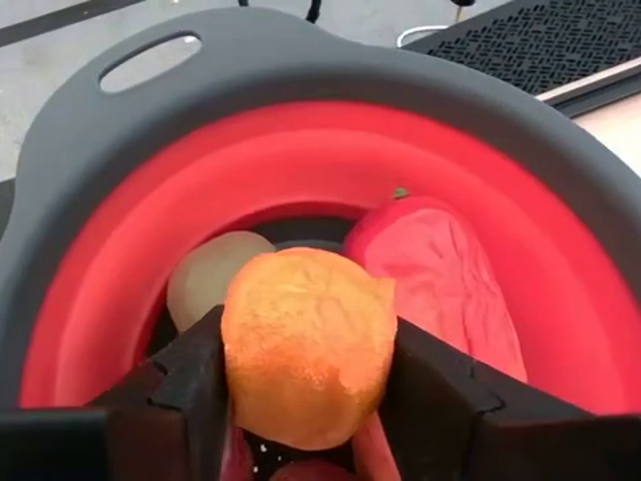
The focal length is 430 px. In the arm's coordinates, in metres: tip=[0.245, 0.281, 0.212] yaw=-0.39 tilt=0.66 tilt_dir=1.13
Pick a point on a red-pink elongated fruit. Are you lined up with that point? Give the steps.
Red-pink elongated fruit: pixel (440, 273)
Going straight down, the gripper lands at: (297, 320)
Offset right in the image: about 0.046 m
Offset up in the image: about 0.016 m
Image right, in the arm's axes = (cos(yaw), sin(yaw)) = (cos(-0.39), sin(-0.39)) = (0.925, -0.380)
Image up, in the arm's axes = (-sin(yaw), cos(yaw)) = (0.380, 0.925)
Move = offset right * image right + offset up * image up = 0.046 * (0.925, -0.380) + 0.016 * (0.380, 0.925) = (0.049, -0.003) m
Goal = tip + move = (0.245, 0.281) + (0.049, -0.003) = (0.294, 0.278) m
Distance to move = sqrt(0.049^2 + (-0.003)^2) = 0.049 m
Lined up (within 0.02 m)? 0.049 >= 0.02, so no
